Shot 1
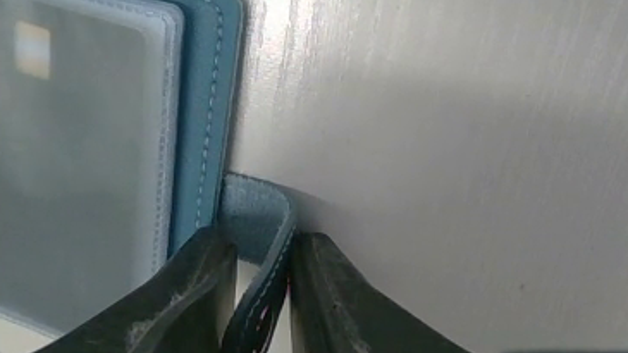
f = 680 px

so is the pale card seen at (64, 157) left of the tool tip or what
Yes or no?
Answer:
Yes.
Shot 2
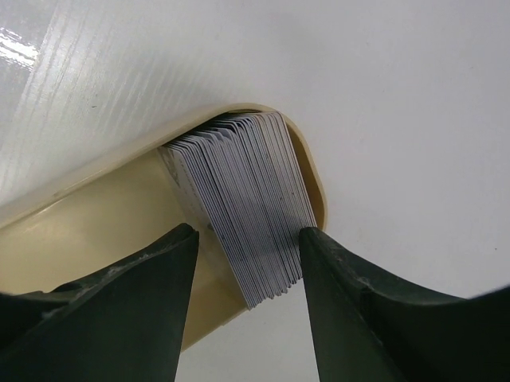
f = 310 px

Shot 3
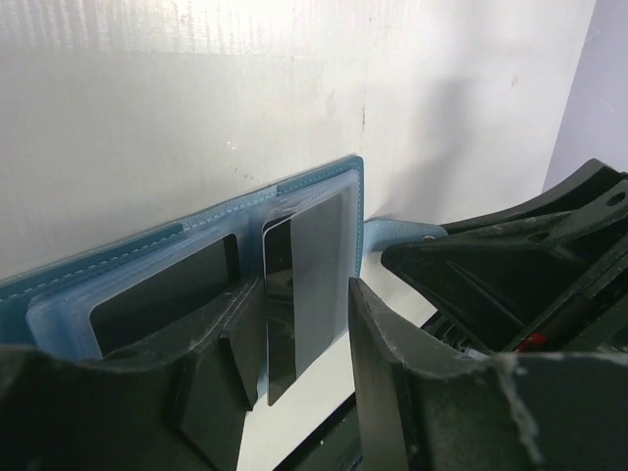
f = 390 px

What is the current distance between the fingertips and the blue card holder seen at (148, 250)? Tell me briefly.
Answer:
About 2.3 inches.
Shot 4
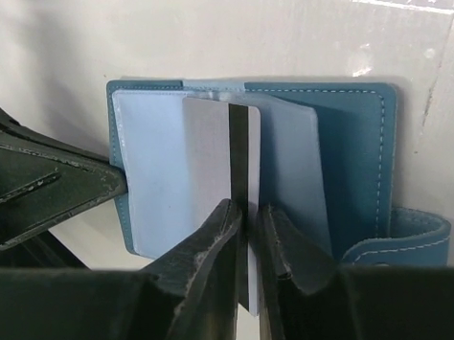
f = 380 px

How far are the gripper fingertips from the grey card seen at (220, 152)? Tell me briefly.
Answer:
About 1.1 inches straight-line.
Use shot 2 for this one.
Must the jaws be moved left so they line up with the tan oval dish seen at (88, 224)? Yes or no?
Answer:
Yes.
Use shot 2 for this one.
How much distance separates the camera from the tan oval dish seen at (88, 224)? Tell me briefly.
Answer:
Estimated at 6.2 inches.
